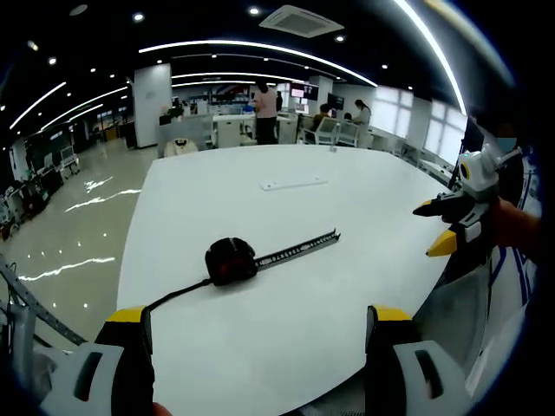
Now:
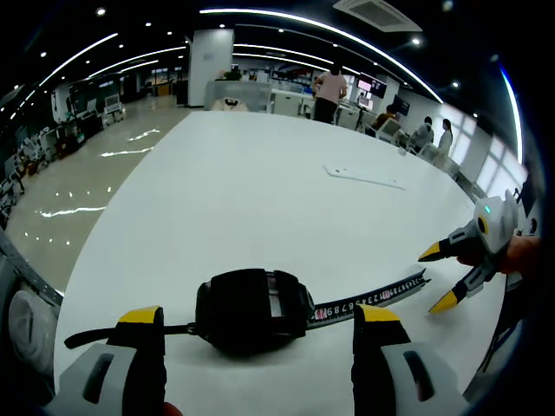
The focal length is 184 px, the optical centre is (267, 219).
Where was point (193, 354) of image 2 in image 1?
[207, 295]
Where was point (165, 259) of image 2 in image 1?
[178, 257]
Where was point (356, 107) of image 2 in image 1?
[294, 114]
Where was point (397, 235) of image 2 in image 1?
[316, 215]
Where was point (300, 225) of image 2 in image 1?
[247, 224]
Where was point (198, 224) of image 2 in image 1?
[190, 237]
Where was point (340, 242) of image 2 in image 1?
[272, 227]
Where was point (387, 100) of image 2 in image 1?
[321, 101]
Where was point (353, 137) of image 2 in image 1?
[285, 151]
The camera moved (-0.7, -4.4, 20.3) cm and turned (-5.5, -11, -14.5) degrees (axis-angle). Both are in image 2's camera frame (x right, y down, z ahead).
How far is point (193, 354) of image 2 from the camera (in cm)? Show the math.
Match in image 1: (207, 295)
Lens distortion: too large to triangulate
Depth by eye ≈ 12.9 cm
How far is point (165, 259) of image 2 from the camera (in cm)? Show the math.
Match in image 1: (178, 257)
Lens distortion: too large to triangulate
Depth by eye ≈ 19.6 cm
